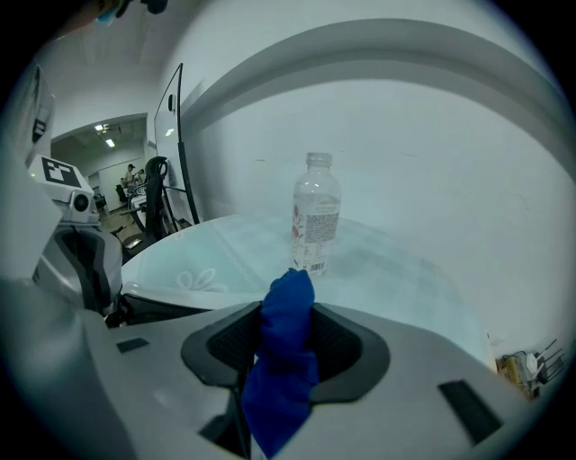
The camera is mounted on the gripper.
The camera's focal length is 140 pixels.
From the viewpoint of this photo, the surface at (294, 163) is 60.1 cm away.
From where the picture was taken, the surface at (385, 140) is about 35.3 cm away.
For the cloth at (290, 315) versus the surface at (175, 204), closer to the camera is the cloth at (290, 315).
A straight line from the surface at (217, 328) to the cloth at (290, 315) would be 4.8 cm long.
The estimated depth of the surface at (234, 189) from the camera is 94.5 cm.
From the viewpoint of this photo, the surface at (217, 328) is 6.0 cm away.
